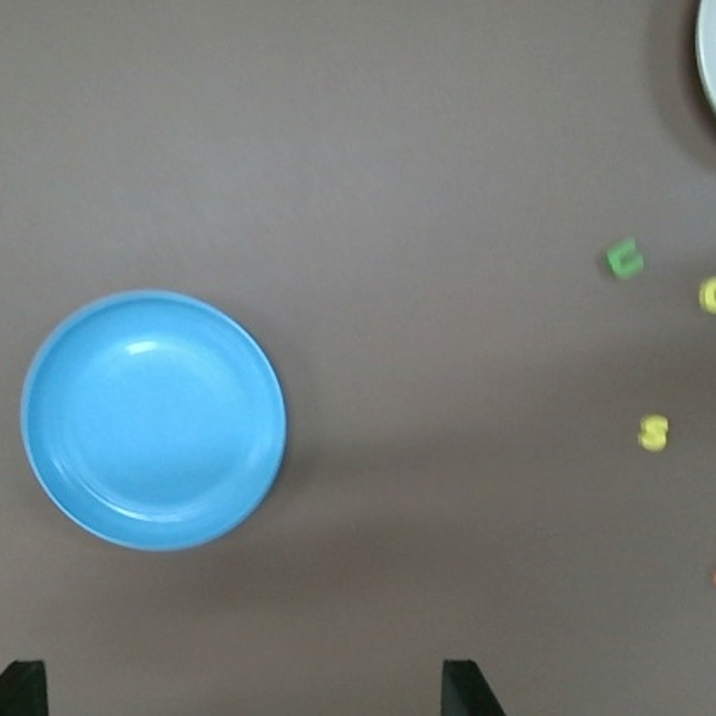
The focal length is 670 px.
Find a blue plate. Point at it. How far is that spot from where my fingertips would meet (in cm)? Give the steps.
Where the fingertips would meet: pixel (246, 674), depth ≈ 16.4 cm
Blue plate: pixel (154, 418), depth ≈ 52.3 cm
Forward = object depth − fingertip depth = 52.3 − 16.4 = 35.9 cm
Right of the fingertips ≈ -9.4 cm
Down from the fingertips ≈ -6.5 cm
Straight-line distance = √(forward² + right² + down²) = √(35.9² + (-9.4)² + (-6.5)²) = 37.7 cm
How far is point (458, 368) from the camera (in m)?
0.53
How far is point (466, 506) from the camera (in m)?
0.55
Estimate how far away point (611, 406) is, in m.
0.54
